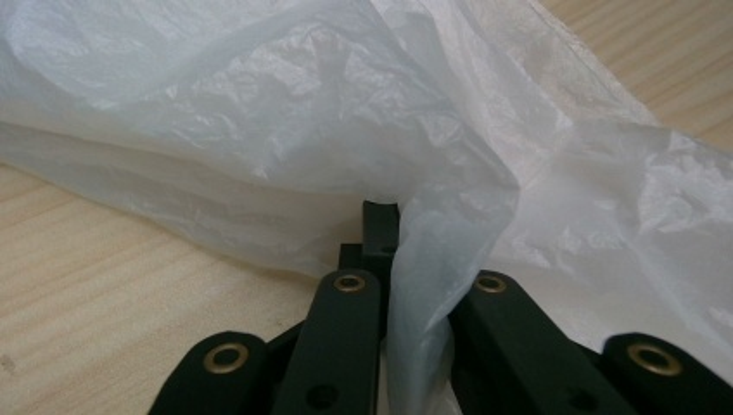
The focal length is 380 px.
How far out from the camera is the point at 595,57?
0.150 m

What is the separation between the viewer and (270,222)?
96mm

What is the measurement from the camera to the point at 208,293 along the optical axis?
0.107m

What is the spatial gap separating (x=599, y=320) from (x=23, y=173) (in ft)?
0.523

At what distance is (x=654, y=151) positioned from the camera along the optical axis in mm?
106

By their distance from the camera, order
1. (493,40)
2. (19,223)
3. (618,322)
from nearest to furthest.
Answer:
(618,322), (19,223), (493,40)

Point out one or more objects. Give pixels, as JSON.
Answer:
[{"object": "plastic bag", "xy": [286, 111]}]

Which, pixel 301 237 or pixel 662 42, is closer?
pixel 301 237

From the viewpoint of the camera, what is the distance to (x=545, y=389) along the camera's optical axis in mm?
49

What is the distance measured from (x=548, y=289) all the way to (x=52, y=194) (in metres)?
0.138

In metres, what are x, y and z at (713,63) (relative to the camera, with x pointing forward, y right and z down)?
(0.150, 0.141, -0.058)

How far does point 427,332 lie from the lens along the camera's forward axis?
0.072 metres

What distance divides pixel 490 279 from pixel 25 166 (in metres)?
0.124

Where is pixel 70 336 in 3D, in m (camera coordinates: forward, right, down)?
(0.101, -0.080, 0.035)

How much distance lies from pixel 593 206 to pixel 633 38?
107mm

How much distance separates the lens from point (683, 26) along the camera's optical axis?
16.1cm

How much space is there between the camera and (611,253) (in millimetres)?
90

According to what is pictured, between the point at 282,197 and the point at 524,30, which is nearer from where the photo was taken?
the point at 282,197
